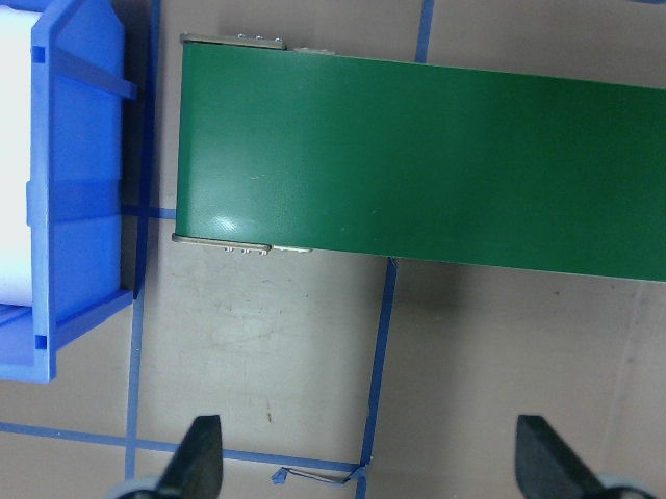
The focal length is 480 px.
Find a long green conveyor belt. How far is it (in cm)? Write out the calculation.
Location: (310, 151)
Endpoints: (416, 258), (433, 67)
Span in pixels = √((433 − 416)² + (258 − 67)²) = 192 px
Physical span ≈ 14.9 cm
Distance = focal length × physical span / span in pixels = 480 × 14.9 / 192 = 37.2 cm
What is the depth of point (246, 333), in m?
0.473
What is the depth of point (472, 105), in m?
0.374
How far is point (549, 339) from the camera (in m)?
0.471
